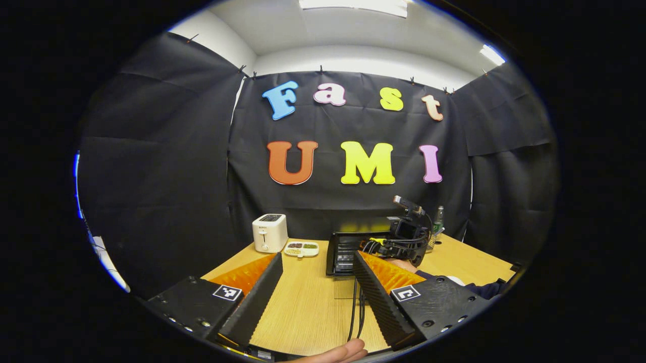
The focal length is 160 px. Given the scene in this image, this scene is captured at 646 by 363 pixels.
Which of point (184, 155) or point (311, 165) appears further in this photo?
point (311, 165)

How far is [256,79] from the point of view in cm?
91.0

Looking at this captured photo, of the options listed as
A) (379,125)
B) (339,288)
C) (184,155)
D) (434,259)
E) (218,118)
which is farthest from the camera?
(379,125)

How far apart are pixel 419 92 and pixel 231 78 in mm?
1388

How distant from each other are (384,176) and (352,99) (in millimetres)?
616

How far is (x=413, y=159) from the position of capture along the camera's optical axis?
87.8 cm

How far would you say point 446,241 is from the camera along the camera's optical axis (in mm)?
576

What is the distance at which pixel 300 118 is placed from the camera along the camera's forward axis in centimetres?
93.0

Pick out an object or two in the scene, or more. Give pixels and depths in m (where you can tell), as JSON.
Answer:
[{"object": "bottle", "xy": [437, 229]}, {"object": "white toaster", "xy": [269, 233], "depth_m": 0.569}, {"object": "table", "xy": [303, 307]}, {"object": "dark sleeve", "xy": [479, 288]}, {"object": "oven", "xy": [348, 244]}]

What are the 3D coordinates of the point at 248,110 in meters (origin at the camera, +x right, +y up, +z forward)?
(-0.480, 0.560, 0.884)

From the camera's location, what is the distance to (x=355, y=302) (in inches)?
10.03

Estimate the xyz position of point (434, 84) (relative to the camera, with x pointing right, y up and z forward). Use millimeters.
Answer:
(1025, 1023, 884)

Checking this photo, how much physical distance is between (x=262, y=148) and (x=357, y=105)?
68.8 cm

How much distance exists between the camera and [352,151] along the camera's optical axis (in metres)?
0.90

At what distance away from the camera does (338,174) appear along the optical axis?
2.915ft

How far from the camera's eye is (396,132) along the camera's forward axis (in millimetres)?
906

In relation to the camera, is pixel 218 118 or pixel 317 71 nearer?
pixel 218 118

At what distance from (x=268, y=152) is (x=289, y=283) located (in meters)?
0.81
